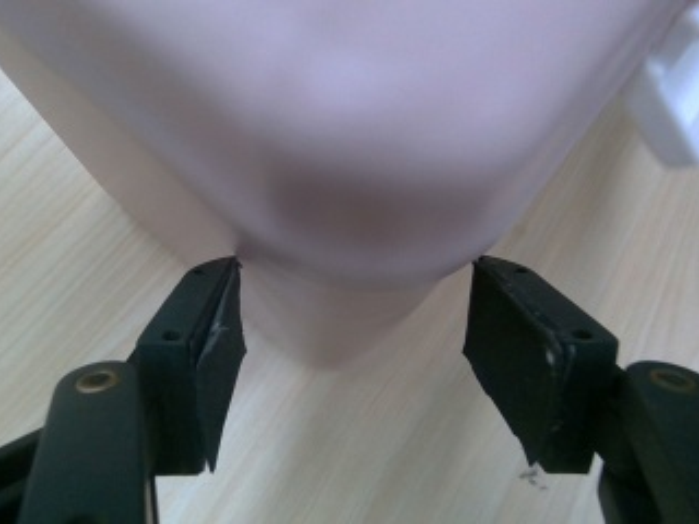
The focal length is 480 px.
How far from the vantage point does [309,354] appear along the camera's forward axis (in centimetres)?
17.8

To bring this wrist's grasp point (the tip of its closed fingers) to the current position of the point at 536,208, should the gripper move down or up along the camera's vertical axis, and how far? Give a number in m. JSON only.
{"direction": "up", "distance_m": 0.032}

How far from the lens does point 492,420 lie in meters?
0.190

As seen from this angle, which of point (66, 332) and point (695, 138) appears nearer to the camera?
point (695, 138)

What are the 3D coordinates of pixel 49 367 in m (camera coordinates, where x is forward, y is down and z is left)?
(0.178, 0.042, 0.119)

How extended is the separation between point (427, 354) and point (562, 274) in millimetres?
72

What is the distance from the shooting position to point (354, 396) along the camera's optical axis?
18.7 centimetres

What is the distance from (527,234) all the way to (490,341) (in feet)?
0.454

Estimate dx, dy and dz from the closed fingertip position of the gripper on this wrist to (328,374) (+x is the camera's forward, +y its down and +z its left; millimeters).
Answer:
(74, 37, 9)

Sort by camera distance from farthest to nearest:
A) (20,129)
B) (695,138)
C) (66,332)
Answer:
(20,129) → (66,332) → (695,138)

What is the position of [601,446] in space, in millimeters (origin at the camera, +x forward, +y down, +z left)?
(75, 28, -38)

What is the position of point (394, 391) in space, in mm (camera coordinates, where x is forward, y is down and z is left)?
(190, 52, -17)

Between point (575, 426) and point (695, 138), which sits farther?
point (695, 138)

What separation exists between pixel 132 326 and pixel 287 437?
0.077 metres

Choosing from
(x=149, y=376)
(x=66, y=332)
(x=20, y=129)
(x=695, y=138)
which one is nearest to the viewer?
(x=149, y=376)

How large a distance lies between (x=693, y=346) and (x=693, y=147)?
12.8cm

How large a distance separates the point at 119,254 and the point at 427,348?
0.450 feet

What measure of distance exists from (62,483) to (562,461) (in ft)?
0.237

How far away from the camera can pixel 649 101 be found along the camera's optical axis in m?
0.126

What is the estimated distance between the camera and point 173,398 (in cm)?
7.0

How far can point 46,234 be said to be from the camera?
0.198m

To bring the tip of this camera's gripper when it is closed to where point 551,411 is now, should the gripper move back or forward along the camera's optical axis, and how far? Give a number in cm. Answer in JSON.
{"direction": "back", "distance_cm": 3.8}

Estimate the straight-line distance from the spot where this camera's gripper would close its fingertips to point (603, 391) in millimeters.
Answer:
56

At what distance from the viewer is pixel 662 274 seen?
0.726 ft

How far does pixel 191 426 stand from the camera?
0.071m

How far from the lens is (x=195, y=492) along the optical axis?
0.555 feet

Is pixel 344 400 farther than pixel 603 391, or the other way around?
pixel 344 400
